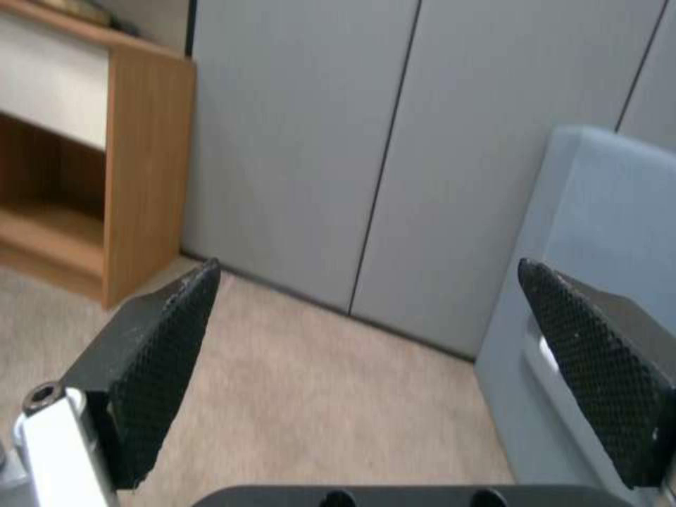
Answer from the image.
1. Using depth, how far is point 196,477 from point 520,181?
Straight line: 898 millimeters.
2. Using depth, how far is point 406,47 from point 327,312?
Straight line: 597 millimeters.
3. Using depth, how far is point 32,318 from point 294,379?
Straight line: 564 millimeters.
